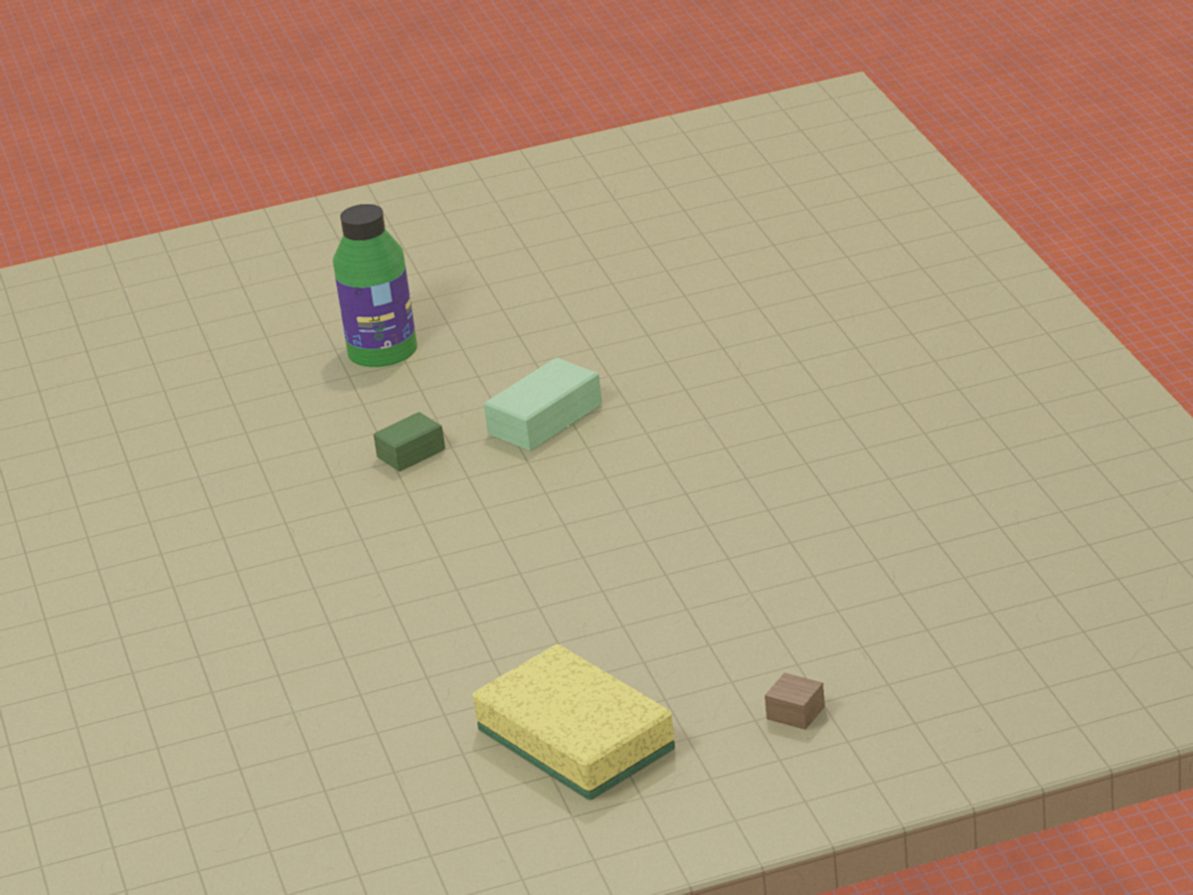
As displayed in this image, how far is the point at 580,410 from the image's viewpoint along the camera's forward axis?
2184 mm

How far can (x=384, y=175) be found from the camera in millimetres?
4037

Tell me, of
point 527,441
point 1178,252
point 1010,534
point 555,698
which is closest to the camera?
point 555,698

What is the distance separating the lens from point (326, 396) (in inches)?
88.51

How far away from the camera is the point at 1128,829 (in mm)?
2817

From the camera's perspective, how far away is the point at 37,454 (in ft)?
7.282

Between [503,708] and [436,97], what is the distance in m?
2.424

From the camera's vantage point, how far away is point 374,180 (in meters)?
4.028

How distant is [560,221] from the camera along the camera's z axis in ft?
7.988

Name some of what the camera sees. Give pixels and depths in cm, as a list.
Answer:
- sponge [574, 721]: 185.3 cm

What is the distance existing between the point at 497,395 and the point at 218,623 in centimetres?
26.9

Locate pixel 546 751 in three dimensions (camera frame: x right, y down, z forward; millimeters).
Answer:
(-29, 173, 1846)

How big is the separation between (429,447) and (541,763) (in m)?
0.361

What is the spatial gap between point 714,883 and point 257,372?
2.197 feet

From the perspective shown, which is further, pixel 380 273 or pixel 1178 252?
pixel 1178 252

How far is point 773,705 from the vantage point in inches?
73.73

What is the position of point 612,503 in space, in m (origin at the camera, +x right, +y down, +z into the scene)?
(0.011, 0.036, 2.095)

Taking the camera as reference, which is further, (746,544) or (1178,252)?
(1178,252)
